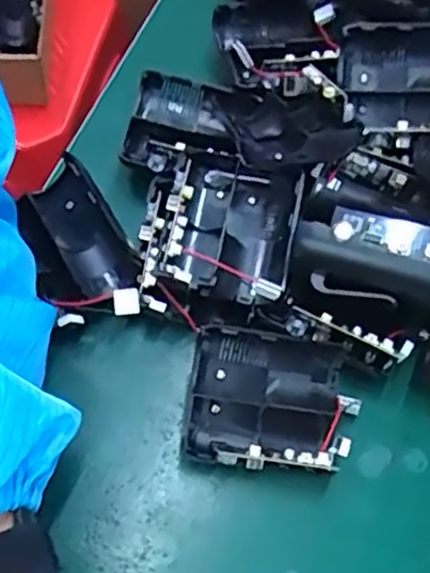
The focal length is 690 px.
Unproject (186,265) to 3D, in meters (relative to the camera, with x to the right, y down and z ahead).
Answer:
(-0.015, -0.011, 0.353)

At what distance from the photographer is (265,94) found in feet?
1.429

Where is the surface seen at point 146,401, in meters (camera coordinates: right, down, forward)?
(-0.037, 0.063, 0.373)

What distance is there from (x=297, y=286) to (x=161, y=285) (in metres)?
0.072

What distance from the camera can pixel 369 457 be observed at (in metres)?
0.372

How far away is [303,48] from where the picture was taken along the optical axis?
45.1cm

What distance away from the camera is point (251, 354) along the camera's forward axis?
14.46 inches

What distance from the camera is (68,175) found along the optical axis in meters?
0.395

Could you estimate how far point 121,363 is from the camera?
0.383m

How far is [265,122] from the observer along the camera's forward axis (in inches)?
16.53

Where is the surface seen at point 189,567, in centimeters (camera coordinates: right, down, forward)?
(-1.3, 14.1, 33.8)

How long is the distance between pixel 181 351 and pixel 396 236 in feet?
0.437

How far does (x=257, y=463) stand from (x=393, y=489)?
81 millimetres

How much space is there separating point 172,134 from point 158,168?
0.071 feet

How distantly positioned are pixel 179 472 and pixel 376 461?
106 millimetres

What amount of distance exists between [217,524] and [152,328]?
115mm

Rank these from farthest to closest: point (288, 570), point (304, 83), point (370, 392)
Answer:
point (304, 83) > point (370, 392) > point (288, 570)

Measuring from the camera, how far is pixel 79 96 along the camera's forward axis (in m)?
0.865

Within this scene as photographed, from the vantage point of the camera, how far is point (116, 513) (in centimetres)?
34.6

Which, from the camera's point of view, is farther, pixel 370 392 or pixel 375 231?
pixel 370 392

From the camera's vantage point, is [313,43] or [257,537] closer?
[257,537]

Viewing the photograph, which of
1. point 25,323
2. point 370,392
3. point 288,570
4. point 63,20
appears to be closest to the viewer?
point 25,323

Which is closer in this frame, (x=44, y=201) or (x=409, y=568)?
(x=409, y=568)
